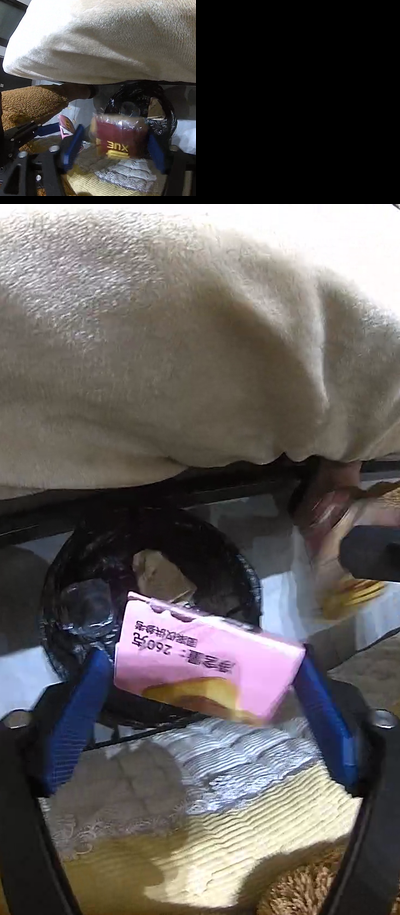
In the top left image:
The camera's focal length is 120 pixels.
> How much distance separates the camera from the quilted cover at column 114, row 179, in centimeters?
23.3 cm.
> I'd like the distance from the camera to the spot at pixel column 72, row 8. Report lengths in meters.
0.082 m.
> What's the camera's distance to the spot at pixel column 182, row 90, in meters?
0.374 m.
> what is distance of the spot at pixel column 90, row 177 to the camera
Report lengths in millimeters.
238 mm.
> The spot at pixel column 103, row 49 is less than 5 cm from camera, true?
No.
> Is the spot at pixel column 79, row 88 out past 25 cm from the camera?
Yes.
